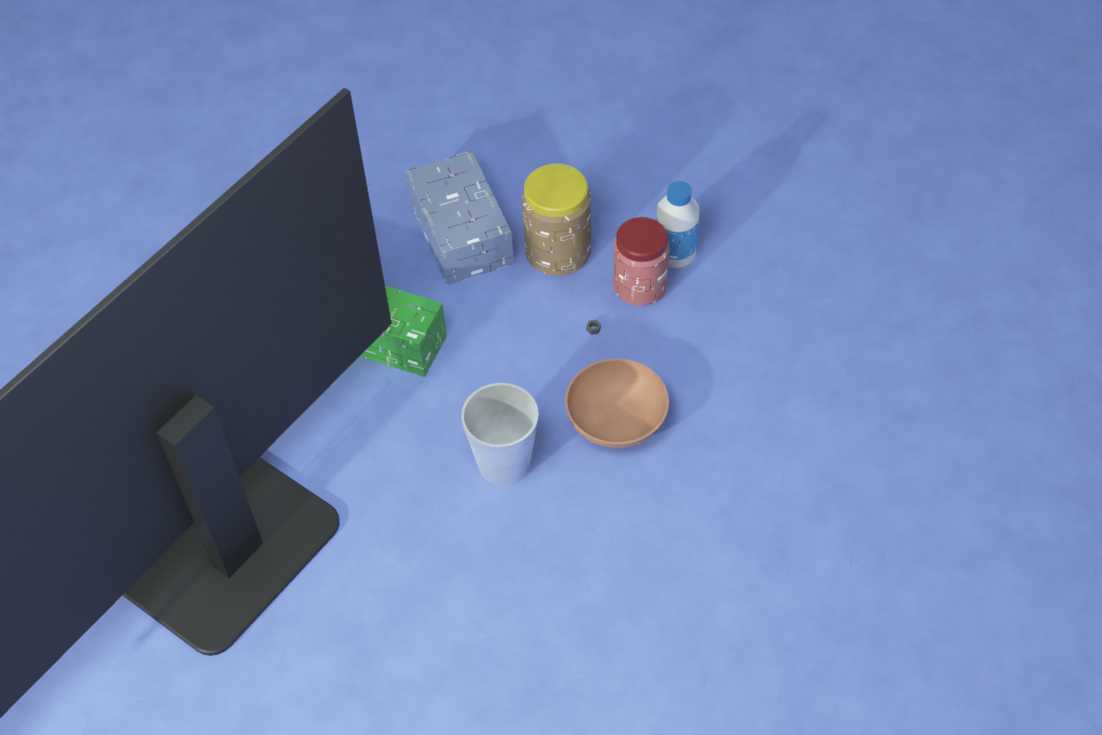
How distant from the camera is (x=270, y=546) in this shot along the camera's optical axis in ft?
5.631

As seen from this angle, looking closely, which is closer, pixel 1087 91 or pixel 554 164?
pixel 554 164

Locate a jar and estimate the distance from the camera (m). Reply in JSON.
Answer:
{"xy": [640, 261], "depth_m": 1.842}

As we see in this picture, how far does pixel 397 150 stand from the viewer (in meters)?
2.082

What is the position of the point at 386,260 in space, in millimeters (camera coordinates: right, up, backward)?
(-211, 137, -1969)

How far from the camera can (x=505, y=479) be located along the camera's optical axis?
175.3cm

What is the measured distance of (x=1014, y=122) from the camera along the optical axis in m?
2.084

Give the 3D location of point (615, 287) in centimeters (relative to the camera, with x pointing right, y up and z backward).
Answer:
(8.0, 9.9, -191.6)

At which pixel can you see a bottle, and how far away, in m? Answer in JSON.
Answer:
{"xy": [679, 223], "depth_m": 1.883}

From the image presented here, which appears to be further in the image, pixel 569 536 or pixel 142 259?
pixel 142 259

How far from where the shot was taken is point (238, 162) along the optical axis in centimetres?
207.6

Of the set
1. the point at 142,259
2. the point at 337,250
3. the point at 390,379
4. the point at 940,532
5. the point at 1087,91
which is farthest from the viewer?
the point at 1087,91

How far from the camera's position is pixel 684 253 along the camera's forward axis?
75.96 inches

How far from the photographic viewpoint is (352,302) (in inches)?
66.07

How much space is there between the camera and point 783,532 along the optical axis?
172.3 cm

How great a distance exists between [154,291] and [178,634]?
45.7 centimetres

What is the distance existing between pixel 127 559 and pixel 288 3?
1.018 metres

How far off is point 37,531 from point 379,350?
1.787 feet

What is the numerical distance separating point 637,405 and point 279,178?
1.849 ft
